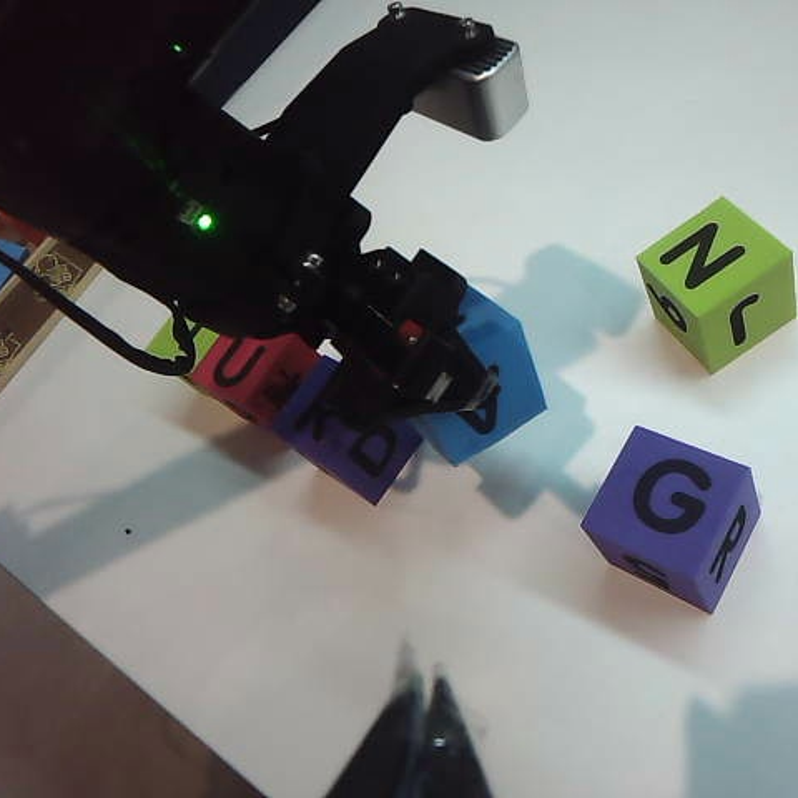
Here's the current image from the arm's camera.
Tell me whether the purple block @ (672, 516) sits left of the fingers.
no
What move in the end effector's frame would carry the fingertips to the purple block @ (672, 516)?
right 7.5 cm, down 11.3 cm, forward 16.8 cm
